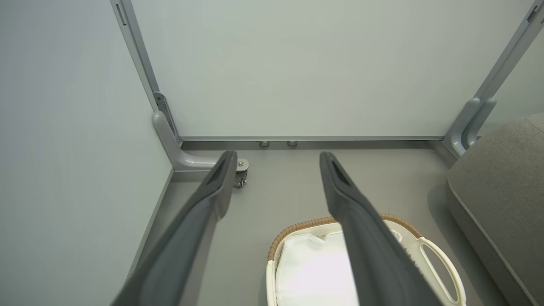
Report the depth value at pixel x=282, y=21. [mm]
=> The depth is 466 mm.
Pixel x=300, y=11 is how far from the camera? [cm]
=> Roughly 45.4 cm from the viewpoint.
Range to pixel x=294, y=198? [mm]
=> 606 mm or so.
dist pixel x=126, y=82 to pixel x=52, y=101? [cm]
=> ~15.4 cm
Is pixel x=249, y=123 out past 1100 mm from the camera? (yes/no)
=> no
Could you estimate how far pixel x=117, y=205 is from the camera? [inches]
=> 13.8 in.
